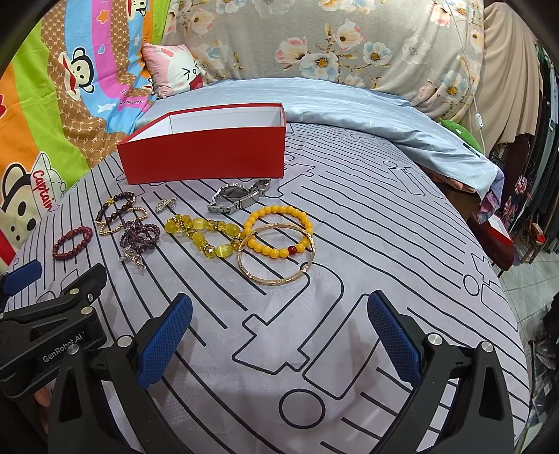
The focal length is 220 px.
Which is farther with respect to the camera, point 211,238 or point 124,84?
point 124,84

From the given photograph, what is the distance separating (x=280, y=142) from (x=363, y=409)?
25.4 cm

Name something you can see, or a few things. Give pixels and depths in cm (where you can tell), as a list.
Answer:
- watch [237, 199]: 23.2 cm
- orange bracelet [279, 234]
- gold bangle [276, 256]
- floral cover [332, 42]
- yellow bracelet [206, 234]
- pale blue quilt [349, 108]: 56.1 cm

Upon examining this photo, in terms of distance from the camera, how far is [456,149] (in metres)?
0.441

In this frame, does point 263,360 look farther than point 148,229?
No

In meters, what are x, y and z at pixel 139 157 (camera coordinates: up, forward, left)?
(0.102, 0.227, 0.185)

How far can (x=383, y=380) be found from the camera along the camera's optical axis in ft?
0.326

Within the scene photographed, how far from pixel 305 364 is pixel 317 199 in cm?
17.0

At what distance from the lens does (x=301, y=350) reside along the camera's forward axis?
0.118 metres

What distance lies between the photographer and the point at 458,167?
43.1cm

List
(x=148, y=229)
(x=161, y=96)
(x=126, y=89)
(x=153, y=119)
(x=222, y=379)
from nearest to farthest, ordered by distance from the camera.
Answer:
(x=222, y=379) < (x=148, y=229) < (x=153, y=119) < (x=126, y=89) < (x=161, y=96)

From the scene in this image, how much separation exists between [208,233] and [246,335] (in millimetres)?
103

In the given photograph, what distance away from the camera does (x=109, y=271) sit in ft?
0.488

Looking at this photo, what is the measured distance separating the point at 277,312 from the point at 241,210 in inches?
4.67

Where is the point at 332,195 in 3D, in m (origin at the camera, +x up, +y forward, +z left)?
(0.045, 0.240, -0.058)

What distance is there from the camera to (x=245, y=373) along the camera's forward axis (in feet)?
0.348

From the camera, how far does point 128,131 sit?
1.432 ft

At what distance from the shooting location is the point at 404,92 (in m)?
0.906
